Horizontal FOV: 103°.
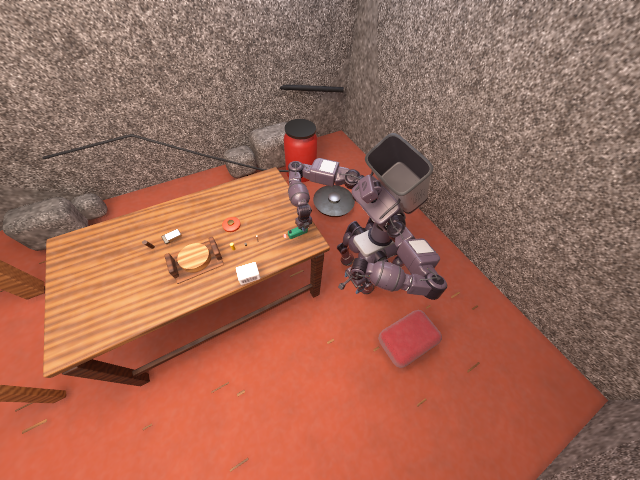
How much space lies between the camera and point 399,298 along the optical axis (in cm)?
234.5

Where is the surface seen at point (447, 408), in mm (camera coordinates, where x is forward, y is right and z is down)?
(1880, 943, 1246)

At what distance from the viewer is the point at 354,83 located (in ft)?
10.275

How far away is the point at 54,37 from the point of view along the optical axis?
1.807 meters

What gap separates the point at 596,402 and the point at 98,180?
4.857 metres

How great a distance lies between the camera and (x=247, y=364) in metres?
1.981

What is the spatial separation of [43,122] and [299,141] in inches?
85.21

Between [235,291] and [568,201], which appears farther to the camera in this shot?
[568,201]

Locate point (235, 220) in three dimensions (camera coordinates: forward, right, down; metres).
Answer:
(1.753, -0.583, -0.134)

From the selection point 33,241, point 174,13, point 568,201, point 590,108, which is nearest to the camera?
point 590,108

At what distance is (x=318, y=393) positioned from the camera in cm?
189.5

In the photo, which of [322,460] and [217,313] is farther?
[217,313]

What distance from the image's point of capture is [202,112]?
2658mm

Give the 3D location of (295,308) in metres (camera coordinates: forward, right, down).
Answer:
(2.247, -0.217, 0.605)

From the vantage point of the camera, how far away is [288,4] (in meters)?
2.333

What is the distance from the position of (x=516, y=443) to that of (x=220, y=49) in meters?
3.954

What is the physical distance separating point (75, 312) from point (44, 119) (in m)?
1.827

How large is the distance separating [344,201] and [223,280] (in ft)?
5.787

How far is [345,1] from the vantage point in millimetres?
2544

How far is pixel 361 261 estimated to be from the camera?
1154 mm

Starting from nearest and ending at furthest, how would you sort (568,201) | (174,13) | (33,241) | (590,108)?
1. (590,108)
2. (568,201)
3. (174,13)
4. (33,241)

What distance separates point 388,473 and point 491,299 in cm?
167.3

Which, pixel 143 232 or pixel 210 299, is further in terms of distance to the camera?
pixel 143 232
